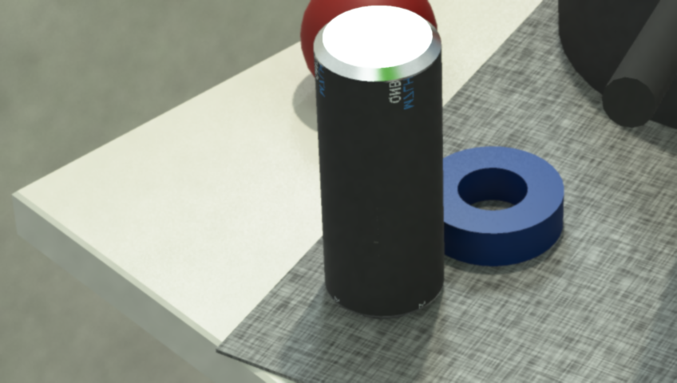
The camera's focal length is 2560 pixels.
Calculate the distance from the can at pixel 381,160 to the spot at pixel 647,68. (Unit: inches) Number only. 4.7
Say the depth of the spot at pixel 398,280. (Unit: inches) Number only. 43.5
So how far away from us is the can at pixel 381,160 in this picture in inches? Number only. 41.9
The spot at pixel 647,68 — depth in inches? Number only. 40.1
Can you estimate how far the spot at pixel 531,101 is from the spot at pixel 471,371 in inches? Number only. 7.8
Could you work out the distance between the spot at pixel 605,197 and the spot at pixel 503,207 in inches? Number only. 1.9
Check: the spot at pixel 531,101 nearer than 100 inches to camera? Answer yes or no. Yes.
